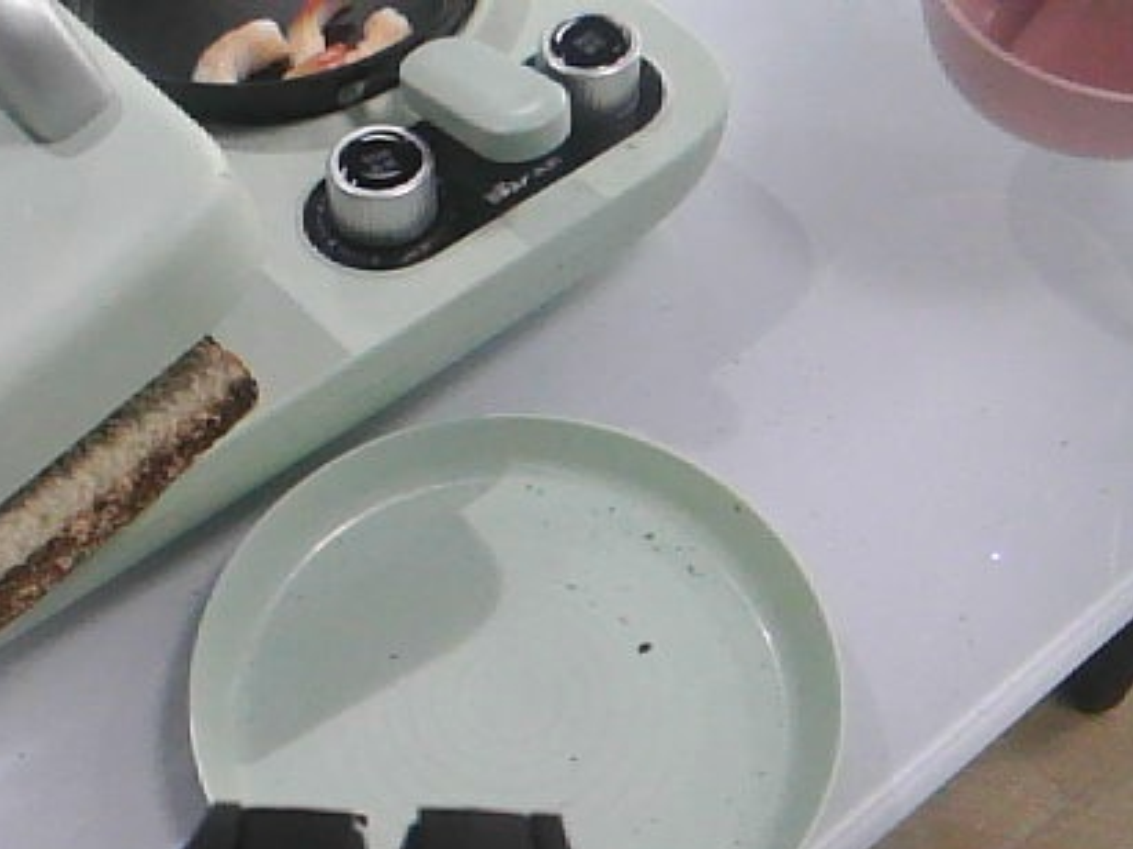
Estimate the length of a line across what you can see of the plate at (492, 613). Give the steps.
Physical size ≈ 18.2 cm
Opposite edges: (233, 561), (831, 771)
Apparent size = √((831 - 233)² + (771 - 561)²) = 634 px
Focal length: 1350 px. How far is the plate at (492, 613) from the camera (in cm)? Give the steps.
Depth = focal length · physical size / apparent size = 1350 · 18.2 / 634 = 38.8 cm
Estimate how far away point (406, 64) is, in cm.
41.4
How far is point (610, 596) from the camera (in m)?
0.413
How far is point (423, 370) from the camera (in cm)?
43.0
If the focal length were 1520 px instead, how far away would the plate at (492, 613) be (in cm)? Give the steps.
Depth = focal length · physical size / apparent size = 1520 · 18.2 / 634 = 43.6 cm
